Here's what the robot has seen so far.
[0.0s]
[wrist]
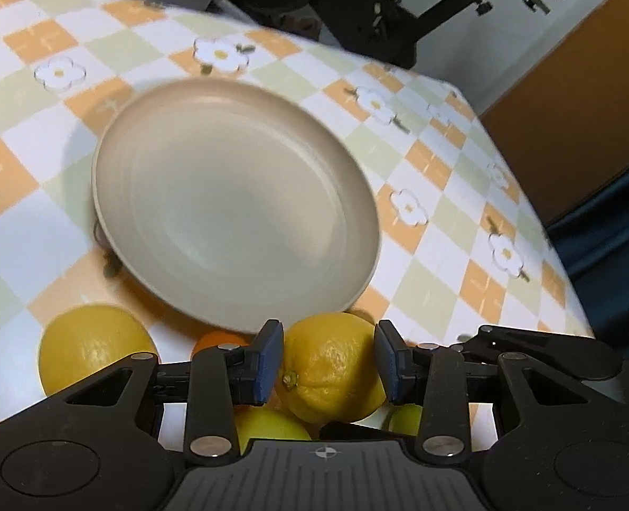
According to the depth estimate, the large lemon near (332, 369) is 15 cm from the camera.
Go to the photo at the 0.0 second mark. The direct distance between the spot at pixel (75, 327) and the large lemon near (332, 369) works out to 10 cm.
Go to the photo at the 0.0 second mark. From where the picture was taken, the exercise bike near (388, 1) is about 89 cm away.
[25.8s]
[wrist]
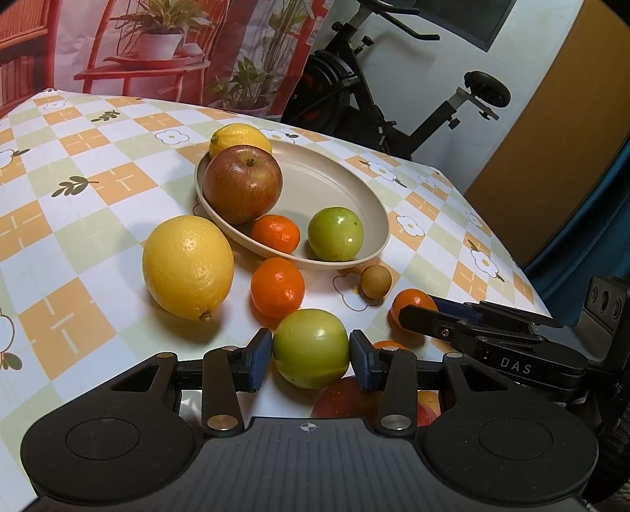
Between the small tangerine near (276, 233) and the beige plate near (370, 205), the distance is 15 cm.
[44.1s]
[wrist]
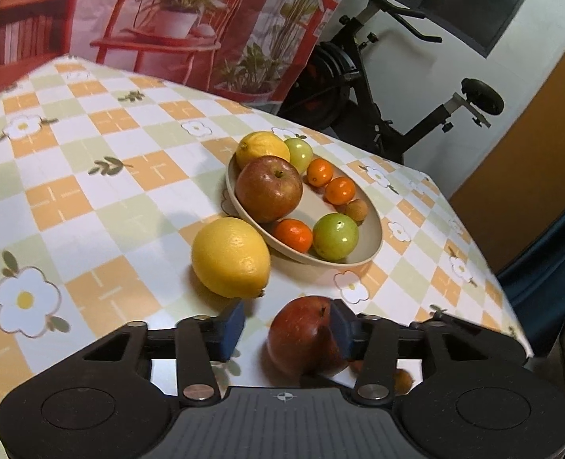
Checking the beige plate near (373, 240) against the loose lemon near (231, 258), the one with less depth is the loose lemon.
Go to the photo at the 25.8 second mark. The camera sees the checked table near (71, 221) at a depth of 18 cm.
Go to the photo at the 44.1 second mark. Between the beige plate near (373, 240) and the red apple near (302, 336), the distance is 21 cm.
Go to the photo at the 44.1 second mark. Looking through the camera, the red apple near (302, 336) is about 16 cm away.
